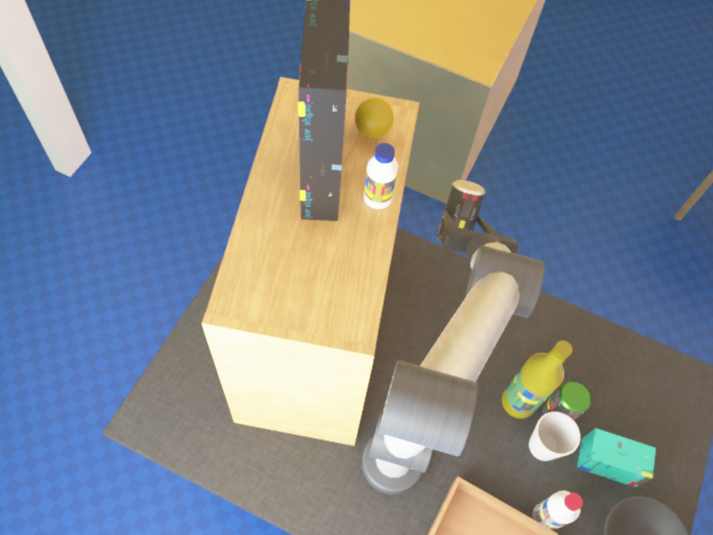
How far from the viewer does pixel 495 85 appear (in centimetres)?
223.6

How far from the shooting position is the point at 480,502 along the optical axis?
1.378 m

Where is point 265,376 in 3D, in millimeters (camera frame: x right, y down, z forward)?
(-152, 181, 1147)

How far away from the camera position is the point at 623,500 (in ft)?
4.413

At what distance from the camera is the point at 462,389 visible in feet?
2.756

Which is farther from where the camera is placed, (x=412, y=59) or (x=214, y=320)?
(x=412, y=59)

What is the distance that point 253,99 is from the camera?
2878 millimetres

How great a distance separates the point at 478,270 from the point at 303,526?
637mm

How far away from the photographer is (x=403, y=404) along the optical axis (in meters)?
0.826

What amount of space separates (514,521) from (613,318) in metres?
1.315

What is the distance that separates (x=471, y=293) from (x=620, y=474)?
62.2 centimetres

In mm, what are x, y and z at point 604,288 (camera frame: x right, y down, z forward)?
(921, 78, 2537)

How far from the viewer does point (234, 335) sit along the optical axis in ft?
3.339

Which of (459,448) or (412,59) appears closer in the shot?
(459,448)

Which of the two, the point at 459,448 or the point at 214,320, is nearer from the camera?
the point at 459,448

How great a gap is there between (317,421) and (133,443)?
0.393 m

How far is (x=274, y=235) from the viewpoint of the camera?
1080mm
